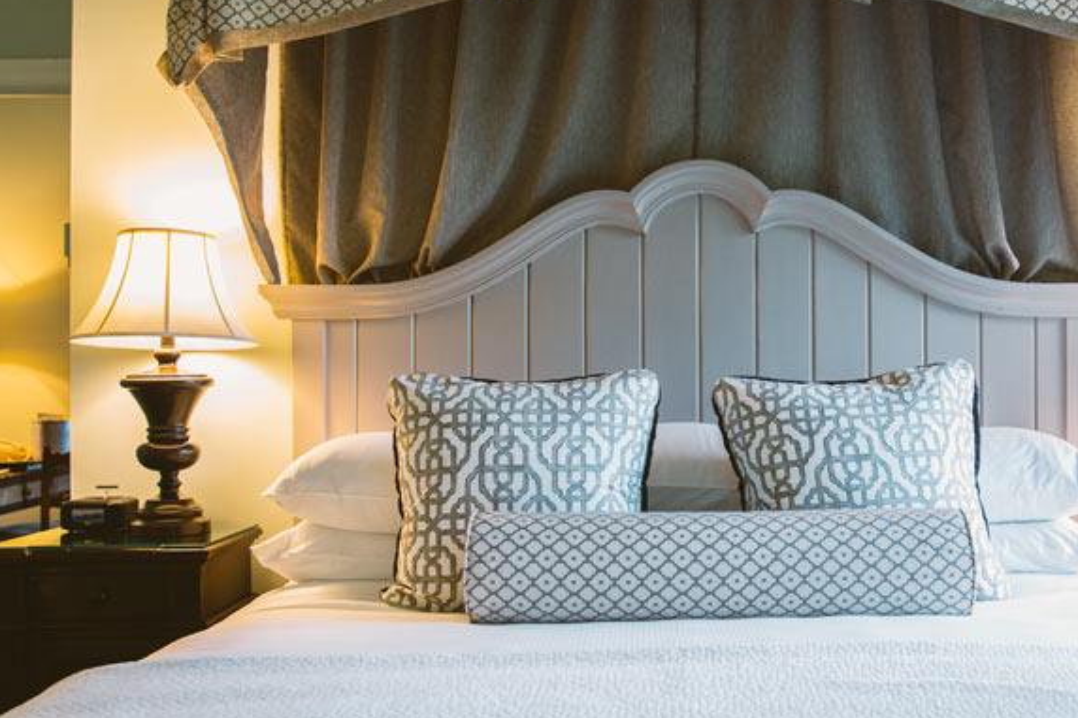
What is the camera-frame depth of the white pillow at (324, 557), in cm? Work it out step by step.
Opposite edges: (254, 546), (393, 565)
Actual span across the line of sight: about 27.8 cm
Span in the image = sqrt((393 - 254)^2 + (565 - 546)^2) = 140 px
Focal length: about 1250 px
Distance = focal length * actual span / span in the image = 1250 * 27.8 / 140 = 248.2 cm
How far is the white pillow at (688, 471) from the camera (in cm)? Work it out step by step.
Opposite edges: (648, 478), (737, 478)
Actual span across the line of sight: about 17.6 cm
Span in the image = 737 - 648 = 89 px
Distance = focal length * actual span / span in the image = 1250 * 17.6 / 89 = 247.2 cm
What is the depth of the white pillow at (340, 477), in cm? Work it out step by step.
Opposite edges: (266, 490), (396, 490)
Actual span across the line of sight: about 26.1 cm
Span in the image = 396 - 266 = 130 px
Distance = focal length * actual span / span in the image = 1250 * 26.1 / 130 = 251.0 cm
